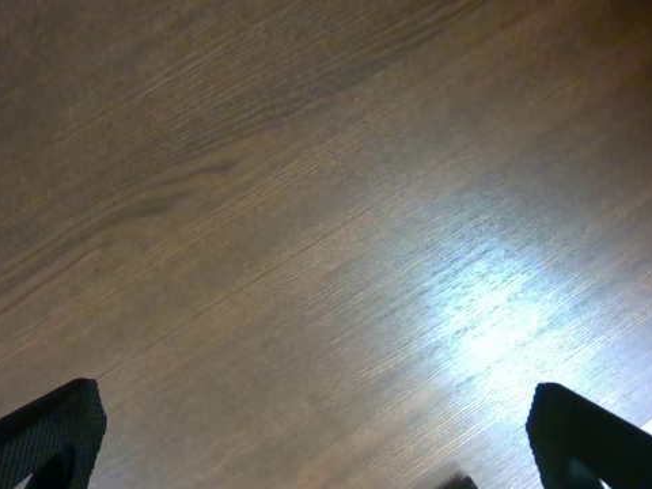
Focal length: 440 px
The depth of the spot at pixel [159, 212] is 29.1 cm.
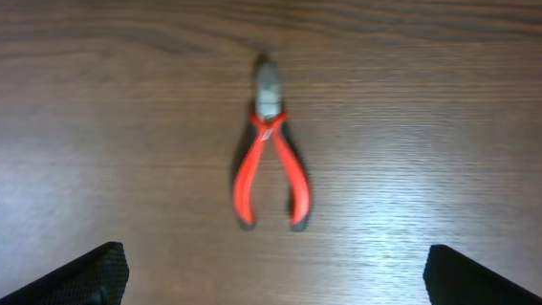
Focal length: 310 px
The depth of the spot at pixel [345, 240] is 22.1 cm.
